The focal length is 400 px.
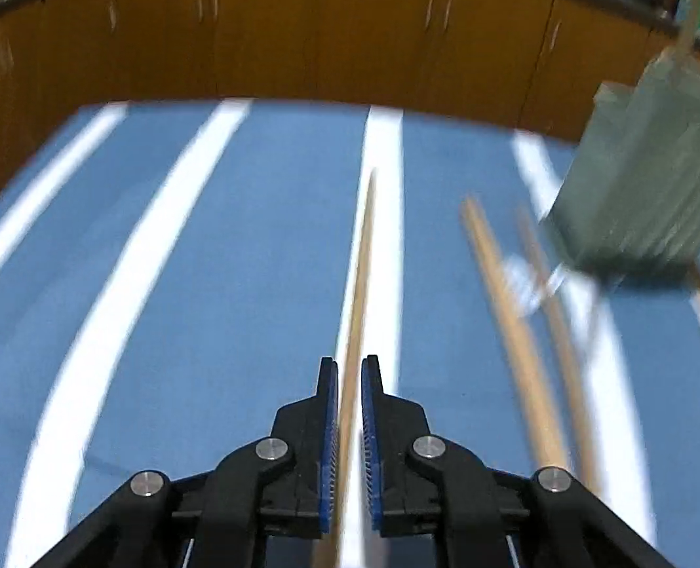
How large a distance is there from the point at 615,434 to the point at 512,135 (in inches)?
10.69

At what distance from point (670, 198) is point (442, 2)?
3.949 ft

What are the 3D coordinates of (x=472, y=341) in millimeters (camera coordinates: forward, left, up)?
(192, -60, -29)

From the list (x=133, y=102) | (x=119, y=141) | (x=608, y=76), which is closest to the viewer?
(x=119, y=141)

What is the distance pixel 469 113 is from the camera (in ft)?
4.389

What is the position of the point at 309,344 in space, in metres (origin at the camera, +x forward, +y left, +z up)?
(0.185, 0.019, -0.028)

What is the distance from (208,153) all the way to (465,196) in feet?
0.617

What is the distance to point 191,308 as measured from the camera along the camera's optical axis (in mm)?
191

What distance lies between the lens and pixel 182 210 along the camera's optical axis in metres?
0.235

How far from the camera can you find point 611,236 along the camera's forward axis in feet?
0.660

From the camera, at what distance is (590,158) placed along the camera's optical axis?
20.1 centimetres

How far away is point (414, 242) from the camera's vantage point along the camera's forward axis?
0.233 meters

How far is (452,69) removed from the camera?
3.981 feet

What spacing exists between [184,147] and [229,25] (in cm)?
117.6

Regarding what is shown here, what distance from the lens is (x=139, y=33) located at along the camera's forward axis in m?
1.123

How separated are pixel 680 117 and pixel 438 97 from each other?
1317 mm

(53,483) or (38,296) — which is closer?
(53,483)

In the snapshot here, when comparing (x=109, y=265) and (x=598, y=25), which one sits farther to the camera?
(x=598, y=25)

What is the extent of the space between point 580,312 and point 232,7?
1374mm

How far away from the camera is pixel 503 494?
69mm

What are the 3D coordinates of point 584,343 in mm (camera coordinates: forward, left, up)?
(195, -130, -34)

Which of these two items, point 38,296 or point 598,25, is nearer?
point 38,296

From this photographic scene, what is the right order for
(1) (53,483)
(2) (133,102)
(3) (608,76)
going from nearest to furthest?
(1) (53,483) → (3) (608,76) → (2) (133,102)
